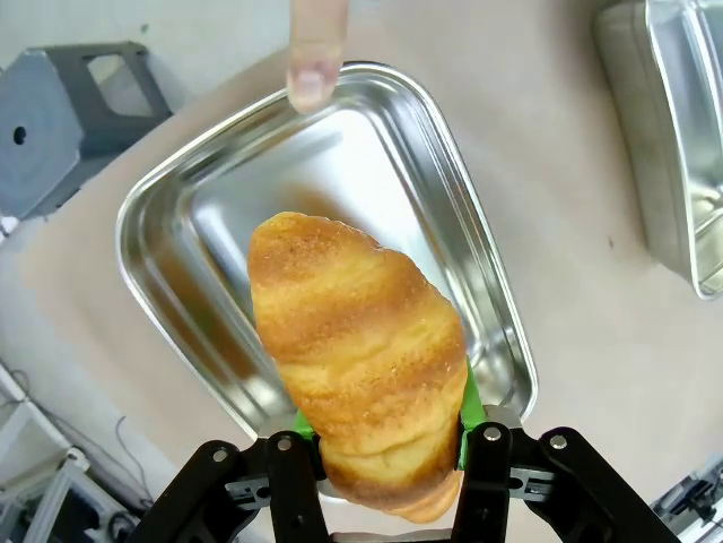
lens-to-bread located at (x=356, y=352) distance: 10.1 centimeters
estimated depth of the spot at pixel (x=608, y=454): 30.7 centimeters
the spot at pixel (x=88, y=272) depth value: 18.8 centimeters
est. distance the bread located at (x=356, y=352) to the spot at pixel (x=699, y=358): 36.4 centimeters
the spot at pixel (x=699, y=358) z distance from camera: 28.0 centimeters
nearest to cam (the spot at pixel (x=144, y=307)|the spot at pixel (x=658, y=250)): the spot at pixel (x=144, y=307)
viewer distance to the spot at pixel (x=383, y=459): 10.5 centimeters
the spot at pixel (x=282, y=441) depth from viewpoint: 10.5 centimeters
